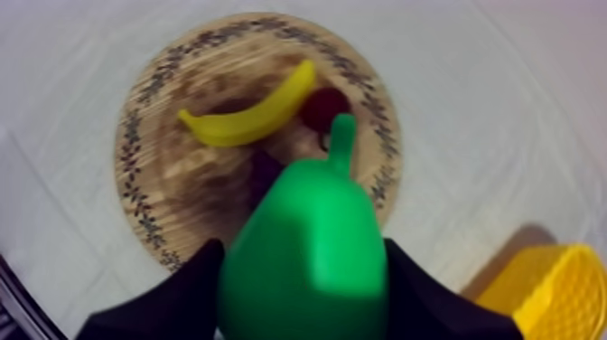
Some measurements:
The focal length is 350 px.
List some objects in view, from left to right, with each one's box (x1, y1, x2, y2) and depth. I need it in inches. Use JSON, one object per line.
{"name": "round wooden plate", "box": [115, 14, 401, 271], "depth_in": 13.5}
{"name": "yellow toy banana", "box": [179, 60, 315, 146], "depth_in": 12.8}
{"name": "dark red toy cherry", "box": [299, 88, 351, 133], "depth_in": 13.2}
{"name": "yellow plastic corn", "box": [476, 244, 607, 340], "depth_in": 15.8}

